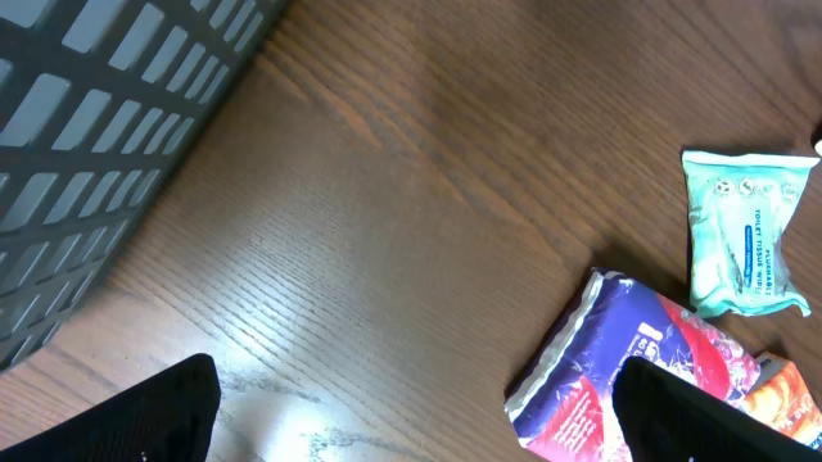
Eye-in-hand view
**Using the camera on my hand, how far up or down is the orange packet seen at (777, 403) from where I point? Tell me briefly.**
17.7 cm down.

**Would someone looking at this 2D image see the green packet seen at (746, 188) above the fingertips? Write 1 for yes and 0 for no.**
1.

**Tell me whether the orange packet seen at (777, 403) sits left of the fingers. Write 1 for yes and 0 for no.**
0

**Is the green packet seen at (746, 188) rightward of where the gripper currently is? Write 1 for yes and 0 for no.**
1

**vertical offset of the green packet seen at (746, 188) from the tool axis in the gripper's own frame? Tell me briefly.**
You'd move 2.8 cm down.

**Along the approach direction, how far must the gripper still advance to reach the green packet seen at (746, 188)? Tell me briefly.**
20.6 cm or so.

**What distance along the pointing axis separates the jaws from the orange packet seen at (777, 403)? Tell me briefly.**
Still 14.9 cm.

